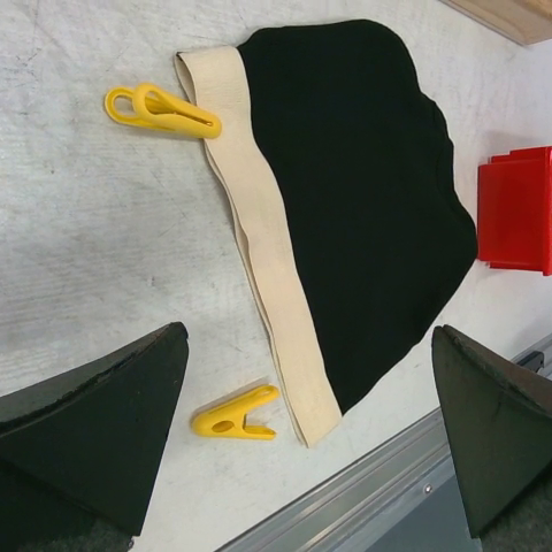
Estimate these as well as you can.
A vertical line starts at the photo's centre and slides sideways. To reach a side edge without ever crossing the yellow clip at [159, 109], which way should it slide, right or left?
(A) left
(B) right
B
If this photo were rotated 180 degrees, which side would the red bin at [519, 238] be on, left or right?
(A) left
(B) right
A
